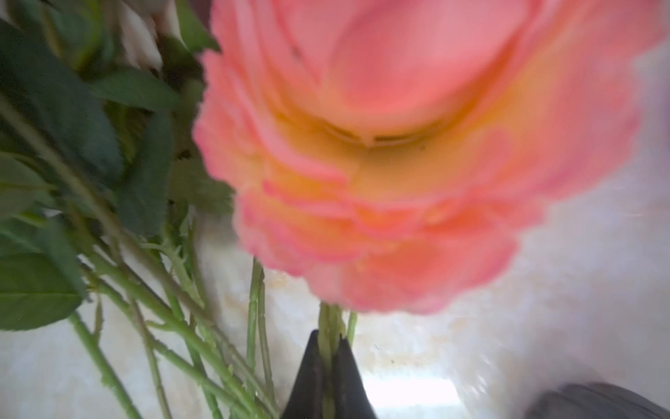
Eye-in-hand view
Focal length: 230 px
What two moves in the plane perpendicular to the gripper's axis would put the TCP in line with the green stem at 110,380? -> Left: 12.5cm / down: 5.7cm.
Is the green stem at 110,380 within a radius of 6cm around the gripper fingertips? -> No.
